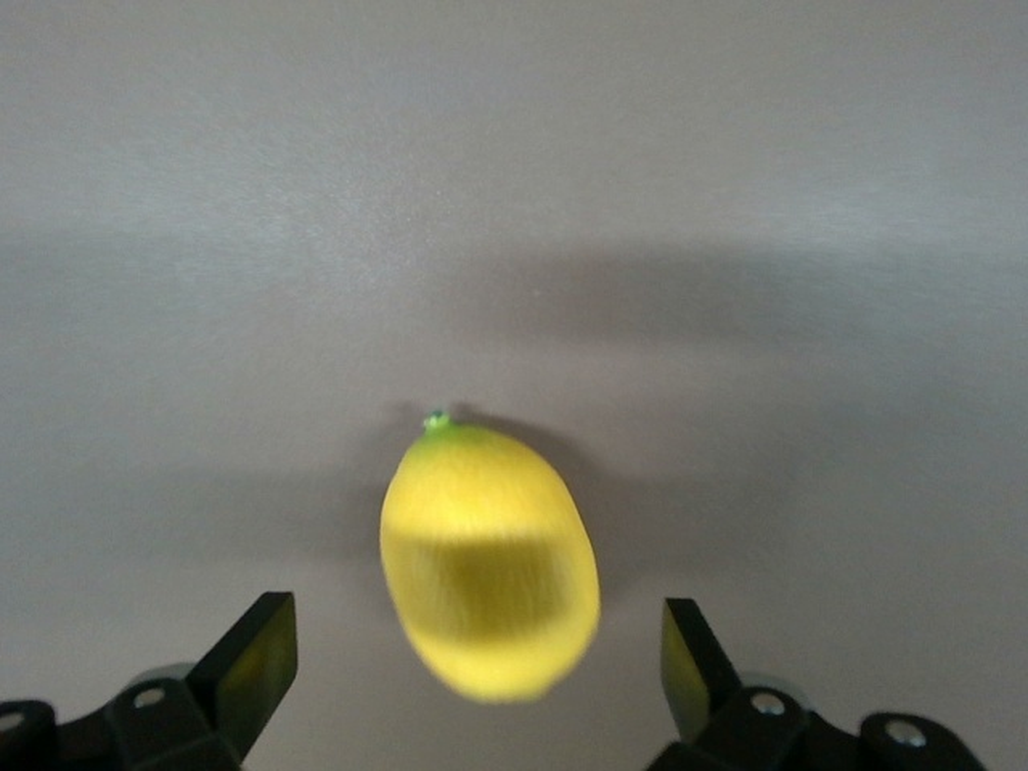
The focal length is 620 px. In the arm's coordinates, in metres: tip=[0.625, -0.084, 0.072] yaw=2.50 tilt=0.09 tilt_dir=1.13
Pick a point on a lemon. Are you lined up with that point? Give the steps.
Lemon: at (490, 561)
Spot straight below the gripper: (482, 595)
Error right in the picture ≈ 0.002 m
Error up in the picture ≈ 0.009 m
Picture right, in the arm's axes = (cos(yaw), sin(yaw)) = (cos(2.50), sin(2.50)) = (-0.801, 0.598)
Picture up, in the arm's axes = (-sin(yaw), cos(yaw)) = (-0.598, -0.801)
Move = error right · picture right + error up · picture up = 0.002 · (-0.801, 0.598) + 0.009 · (-0.598, -0.801) = (-0.007, -0.006) m
Target = tip + move = (0.625, -0.084) + (-0.007, -0.006) = (0.618, -0.090) m
Length of the move = √((-0.007)² + (-0.006)²) = 0.009 m
Lined up (within 0.02 m)? 0.009 < 0.02, so yes
